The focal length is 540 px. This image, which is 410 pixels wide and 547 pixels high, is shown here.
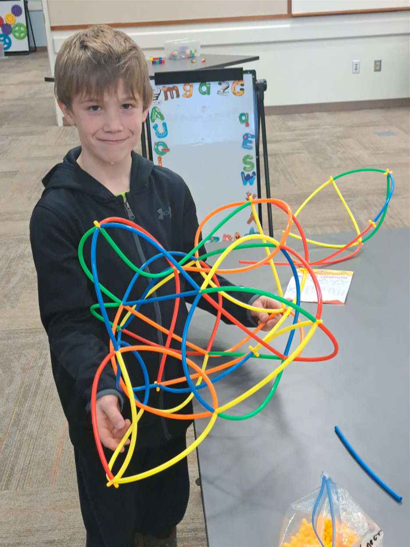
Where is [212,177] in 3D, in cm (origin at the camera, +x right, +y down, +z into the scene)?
(3, -44, 248)

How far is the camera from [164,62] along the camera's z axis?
109 inches

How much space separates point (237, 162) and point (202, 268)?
5.79ft

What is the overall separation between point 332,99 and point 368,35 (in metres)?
0.58

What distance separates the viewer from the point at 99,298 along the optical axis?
1.95 feet

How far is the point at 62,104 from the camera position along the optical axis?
83cm

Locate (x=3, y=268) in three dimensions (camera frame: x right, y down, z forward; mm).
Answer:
(-948, -23, 2551)

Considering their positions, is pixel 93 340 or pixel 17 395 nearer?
pixel 93 340

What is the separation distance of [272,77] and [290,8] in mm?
558

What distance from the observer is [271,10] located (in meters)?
4.47

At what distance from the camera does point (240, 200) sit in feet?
8.34

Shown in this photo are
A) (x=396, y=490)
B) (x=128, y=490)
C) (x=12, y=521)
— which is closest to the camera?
(x=396, y=490)

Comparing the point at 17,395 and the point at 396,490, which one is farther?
the point at 17,395

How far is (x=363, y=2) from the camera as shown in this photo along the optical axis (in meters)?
4.45

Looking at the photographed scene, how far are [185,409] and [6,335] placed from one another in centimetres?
132

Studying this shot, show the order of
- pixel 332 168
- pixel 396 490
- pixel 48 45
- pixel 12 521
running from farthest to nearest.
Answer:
pixel 48 45, pixel 332 168, pixel 12 521, pixel 396 490

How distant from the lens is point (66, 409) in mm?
880

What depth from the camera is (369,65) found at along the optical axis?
4.74 meters

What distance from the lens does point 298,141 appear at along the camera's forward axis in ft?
13.4

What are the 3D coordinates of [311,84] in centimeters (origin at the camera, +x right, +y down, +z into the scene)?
(94, -168, 480)

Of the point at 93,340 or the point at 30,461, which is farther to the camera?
the point at 30,461

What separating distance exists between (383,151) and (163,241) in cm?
325

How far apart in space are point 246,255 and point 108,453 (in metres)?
0.47
